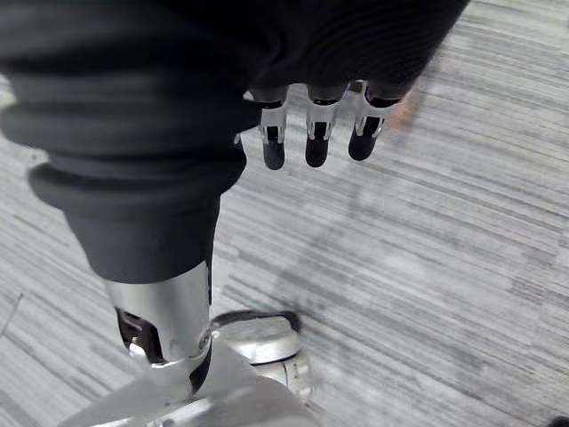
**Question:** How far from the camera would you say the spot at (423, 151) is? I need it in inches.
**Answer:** It's about 23.2 inches away.

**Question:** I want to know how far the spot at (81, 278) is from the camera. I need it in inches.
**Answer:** Looks like 25.8 inches.

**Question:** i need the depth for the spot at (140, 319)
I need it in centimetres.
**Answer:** About 6.8 centimetres.

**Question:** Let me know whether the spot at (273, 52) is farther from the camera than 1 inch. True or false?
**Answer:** true

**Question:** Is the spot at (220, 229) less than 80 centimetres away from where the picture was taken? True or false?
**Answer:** true

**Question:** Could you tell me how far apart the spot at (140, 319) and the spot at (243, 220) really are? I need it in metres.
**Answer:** Straight line: 0.560 metres.

